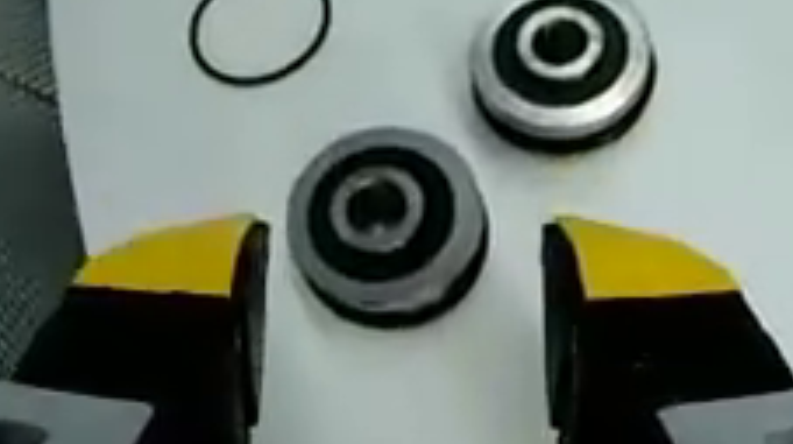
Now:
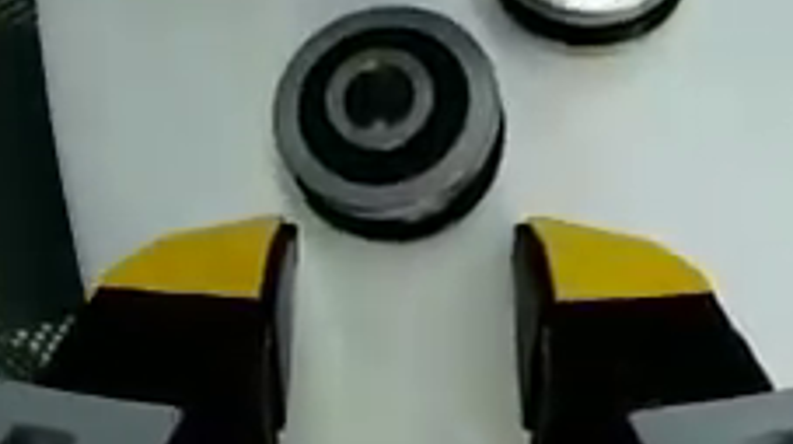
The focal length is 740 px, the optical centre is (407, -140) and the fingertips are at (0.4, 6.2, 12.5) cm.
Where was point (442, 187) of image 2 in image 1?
[436, 279]
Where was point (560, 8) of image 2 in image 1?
[536, 125]
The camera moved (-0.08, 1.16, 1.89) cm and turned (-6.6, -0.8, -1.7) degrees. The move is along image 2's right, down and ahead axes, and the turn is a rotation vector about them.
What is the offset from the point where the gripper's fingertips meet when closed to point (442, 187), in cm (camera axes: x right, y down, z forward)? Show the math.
Same point in image 1: (436, 279)
Lens distortion: too large to triangulate
Depth ≈ 11.7 cm
Right of the camera ≈ 0.6 cm
Down from the camera ≈ 5.5 cm
From the fingertips = (right, down, depth) − fingertips = (0.6, 5.5, 11.7) − (0.4, 6.2, 12.5) = (0.2, -0.7, -0.8) cm
Between the fingers? yes
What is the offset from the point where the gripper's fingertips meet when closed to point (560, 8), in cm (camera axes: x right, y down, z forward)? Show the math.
Same point in image 1: (536, 125)
Lens distortion: too large to triangulate
Depth ≈ 13.5 cm
Right of the camera = (x − centre x) × depth / focal length = (560 − 407) × 13.5 / 740 = 2.8 cm
Down from the camera = (y − centre y) × depth / focal length = (8 − (-140)) × 13.5 / 740 = 2.7 cm
From the fingertips = (right, down, depth) − fingertips = (2.8, 2.7, 13.5) − (0.4, 6.2, 12.5) = (2.4, -3.5, 1.0) cm
Between the fingers? no
